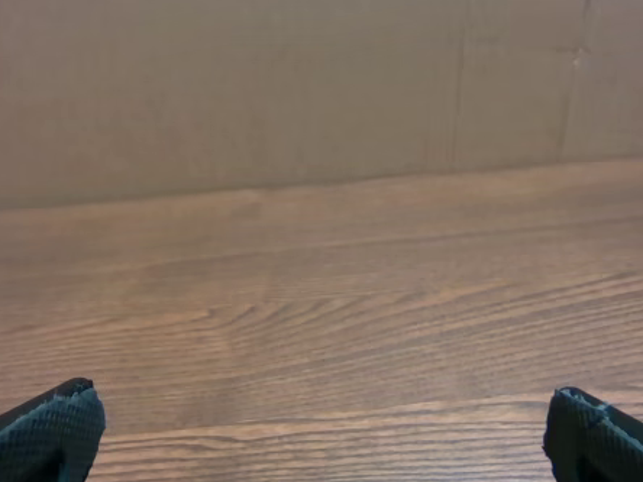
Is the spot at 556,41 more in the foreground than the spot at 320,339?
no

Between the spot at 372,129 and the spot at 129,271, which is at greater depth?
the spot at 372,129

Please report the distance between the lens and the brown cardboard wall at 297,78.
55.2 centimeters

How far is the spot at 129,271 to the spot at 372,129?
32.9 centimeters

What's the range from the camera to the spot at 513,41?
54.5 centimeters

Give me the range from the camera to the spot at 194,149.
58.9 centimeters

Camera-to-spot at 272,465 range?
27.0 centimeters

